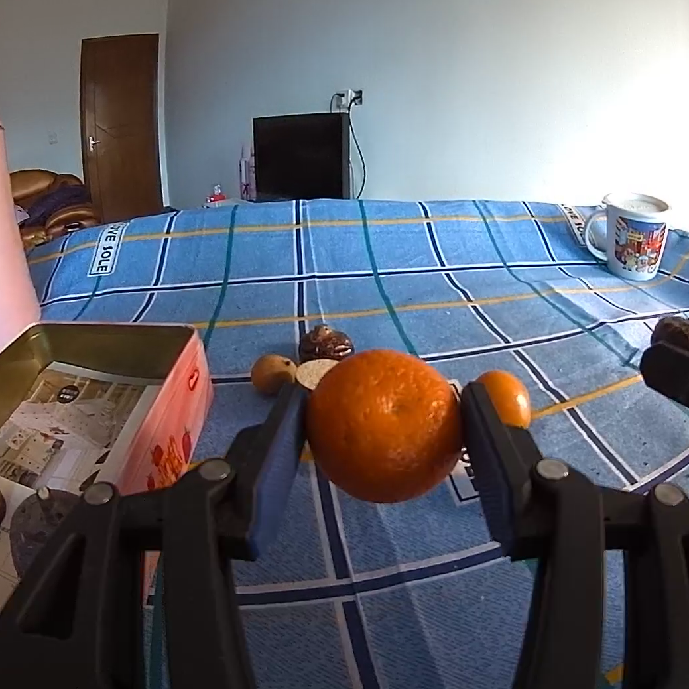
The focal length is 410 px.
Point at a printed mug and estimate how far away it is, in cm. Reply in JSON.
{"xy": [635, 244], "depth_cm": 43.0}
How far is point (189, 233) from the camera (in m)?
0.424
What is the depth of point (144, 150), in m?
3.595
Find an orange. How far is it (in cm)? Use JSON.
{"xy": [381, 414], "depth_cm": 10.2}
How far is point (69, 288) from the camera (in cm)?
35.5
